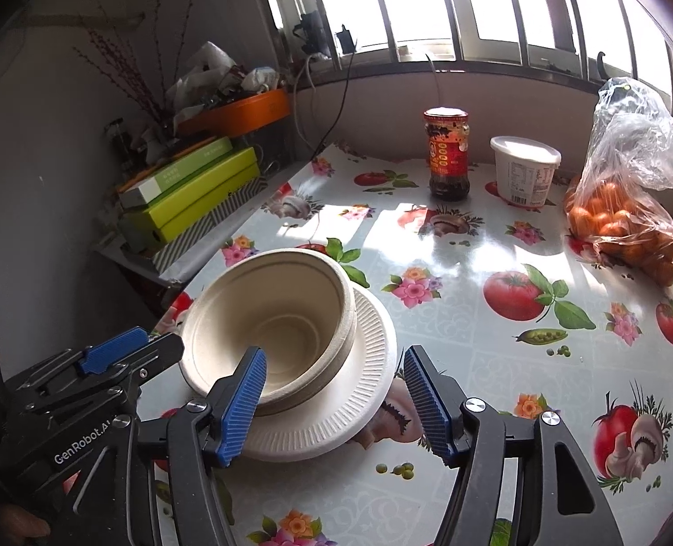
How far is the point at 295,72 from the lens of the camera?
0.551 m

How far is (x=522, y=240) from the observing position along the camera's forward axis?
0.287 meters

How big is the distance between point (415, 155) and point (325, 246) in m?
0.364

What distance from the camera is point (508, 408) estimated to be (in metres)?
0.155

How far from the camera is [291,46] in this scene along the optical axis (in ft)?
1.724

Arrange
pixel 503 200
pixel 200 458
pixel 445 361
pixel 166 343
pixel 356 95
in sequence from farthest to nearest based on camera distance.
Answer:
pixel 356 95, pixel 503 200, pixel 445 361, pixel 166 343, pixel 200 458

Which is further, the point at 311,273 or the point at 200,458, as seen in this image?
the point at 311,273

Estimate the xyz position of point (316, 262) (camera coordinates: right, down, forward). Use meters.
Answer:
(-0.015, -0.008, 0.204)

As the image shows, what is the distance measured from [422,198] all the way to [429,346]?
27.0cm

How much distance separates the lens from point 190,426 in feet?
0.207

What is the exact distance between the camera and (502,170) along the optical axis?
1.116 ft

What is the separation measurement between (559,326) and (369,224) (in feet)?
0.893

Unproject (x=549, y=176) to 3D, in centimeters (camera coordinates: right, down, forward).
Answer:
(31.2, -14.3, 29.4)

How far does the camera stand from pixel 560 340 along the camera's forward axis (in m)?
0.179

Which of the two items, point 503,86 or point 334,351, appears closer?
point 334,351

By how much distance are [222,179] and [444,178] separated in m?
0.411

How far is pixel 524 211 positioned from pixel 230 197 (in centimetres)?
53.7

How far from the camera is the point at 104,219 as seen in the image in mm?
693

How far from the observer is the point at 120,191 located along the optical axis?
16.28 inches

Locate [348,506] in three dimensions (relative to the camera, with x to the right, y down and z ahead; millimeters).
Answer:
(8, 153, 132)

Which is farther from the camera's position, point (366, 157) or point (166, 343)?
point (366, 157)

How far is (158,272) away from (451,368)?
46.6cm

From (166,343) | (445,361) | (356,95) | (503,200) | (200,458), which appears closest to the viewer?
(200,458)
